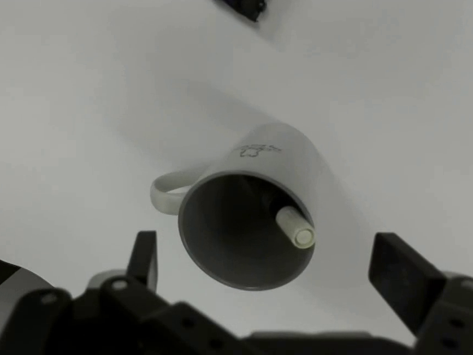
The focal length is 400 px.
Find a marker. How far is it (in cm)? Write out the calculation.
Pixel: (293, 224)
Edges: (280, 209), (311, 245)
Apparent size = √((311 − 280)² + (245 − 209)²) = 48 px
True size ≈ 2.8 cm
Distance from the camera = focal length × true size / apparent size = 400 × 2.8 / 48 = 23.3 cm
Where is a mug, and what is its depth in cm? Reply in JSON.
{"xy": [295, 156], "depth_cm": 27.1}
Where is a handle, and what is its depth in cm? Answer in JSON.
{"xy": [161, 198], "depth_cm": 28.5}
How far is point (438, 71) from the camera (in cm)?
28.2
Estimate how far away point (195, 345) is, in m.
0.084
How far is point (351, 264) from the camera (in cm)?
37.4
